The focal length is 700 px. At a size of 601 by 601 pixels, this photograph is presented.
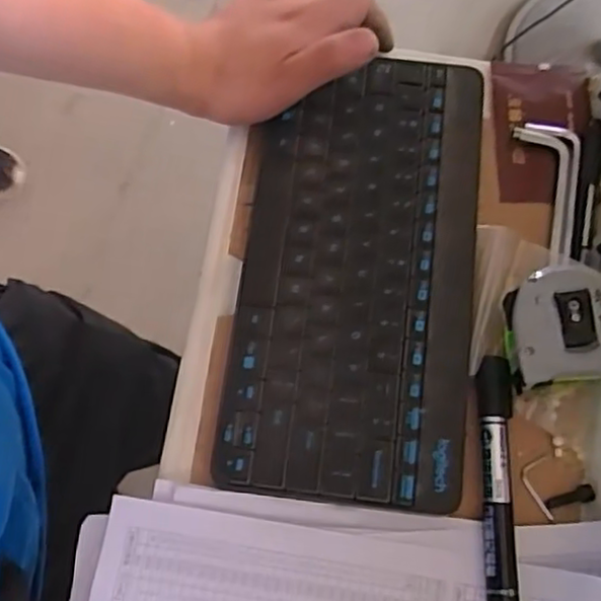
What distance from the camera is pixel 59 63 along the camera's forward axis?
391 millimetres

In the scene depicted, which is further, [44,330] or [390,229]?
[44,330]

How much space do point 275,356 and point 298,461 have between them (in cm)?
6.1

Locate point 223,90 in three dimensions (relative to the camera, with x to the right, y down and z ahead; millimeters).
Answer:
(-46, -126, 422)

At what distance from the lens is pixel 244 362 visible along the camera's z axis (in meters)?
0.40

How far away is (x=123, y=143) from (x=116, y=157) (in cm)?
3.2

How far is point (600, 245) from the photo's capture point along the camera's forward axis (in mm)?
429

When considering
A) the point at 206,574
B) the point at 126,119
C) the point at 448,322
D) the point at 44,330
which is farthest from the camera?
the point at 126,119

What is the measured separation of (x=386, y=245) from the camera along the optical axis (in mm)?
422

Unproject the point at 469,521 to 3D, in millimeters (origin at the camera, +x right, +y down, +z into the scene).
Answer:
(95, 124, 389)

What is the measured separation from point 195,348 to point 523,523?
21.5 cm

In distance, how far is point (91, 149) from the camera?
1.40 m

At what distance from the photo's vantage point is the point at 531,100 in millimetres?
477

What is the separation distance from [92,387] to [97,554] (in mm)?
260

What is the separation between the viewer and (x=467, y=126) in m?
0.46

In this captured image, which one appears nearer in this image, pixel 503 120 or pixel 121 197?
pixel 503 120

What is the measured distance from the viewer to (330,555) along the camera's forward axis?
0.38 metres

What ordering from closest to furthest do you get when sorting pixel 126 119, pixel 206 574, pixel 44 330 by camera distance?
pixel 206 574
pixel 44 330
pixel 126 119

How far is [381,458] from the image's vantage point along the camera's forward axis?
382 mm

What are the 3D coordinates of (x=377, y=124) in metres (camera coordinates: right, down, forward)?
(0.049, -0.113, 0.448)

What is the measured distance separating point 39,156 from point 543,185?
3.837 feet

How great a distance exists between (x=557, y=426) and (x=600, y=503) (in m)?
0.05
